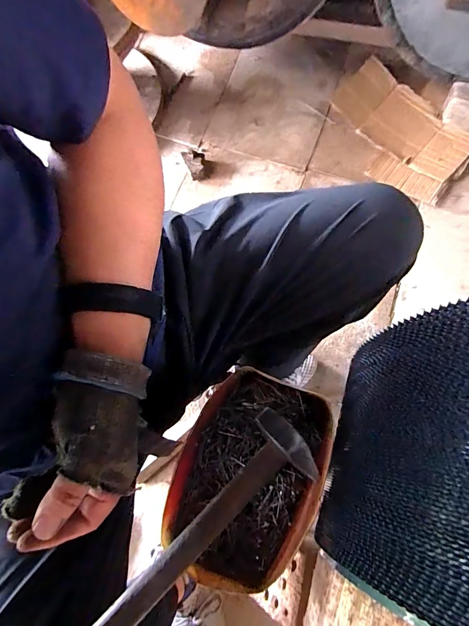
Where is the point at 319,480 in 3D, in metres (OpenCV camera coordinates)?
(0.083, 0.166, 0.334)

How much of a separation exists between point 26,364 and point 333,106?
1086mm

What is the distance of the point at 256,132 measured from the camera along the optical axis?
1104 millimetres

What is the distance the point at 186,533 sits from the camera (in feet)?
1.024

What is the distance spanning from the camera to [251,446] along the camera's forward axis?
36.1 cm

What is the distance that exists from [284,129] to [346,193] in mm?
727

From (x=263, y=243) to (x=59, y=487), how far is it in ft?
1.072

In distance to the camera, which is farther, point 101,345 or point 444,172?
point 444,172

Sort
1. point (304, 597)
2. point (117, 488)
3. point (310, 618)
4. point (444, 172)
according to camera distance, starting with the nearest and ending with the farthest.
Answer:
point (117, 488)
point (310, 618)
point (304, 597)
point (444, 172)

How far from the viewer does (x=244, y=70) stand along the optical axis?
1203mm

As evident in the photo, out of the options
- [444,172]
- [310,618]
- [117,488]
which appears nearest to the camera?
[117,488]

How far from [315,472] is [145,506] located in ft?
1.834

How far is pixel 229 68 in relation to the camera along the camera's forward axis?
119.9cm

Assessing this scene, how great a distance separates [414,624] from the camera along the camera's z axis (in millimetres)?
202

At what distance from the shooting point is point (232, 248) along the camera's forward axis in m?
0.460

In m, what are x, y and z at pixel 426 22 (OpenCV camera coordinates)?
(0.446, -0.645, 0.941)

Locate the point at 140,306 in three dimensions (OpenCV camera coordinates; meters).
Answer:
(-0.075, 0.000, 0.310)

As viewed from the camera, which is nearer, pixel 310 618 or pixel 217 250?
pixel 310 618

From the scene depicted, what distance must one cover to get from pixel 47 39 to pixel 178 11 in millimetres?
650

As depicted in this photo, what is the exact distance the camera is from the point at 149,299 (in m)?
0.318

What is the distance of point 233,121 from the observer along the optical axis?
113.2 cm

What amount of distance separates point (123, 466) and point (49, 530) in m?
0.063

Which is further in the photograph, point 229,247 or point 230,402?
point 229,247
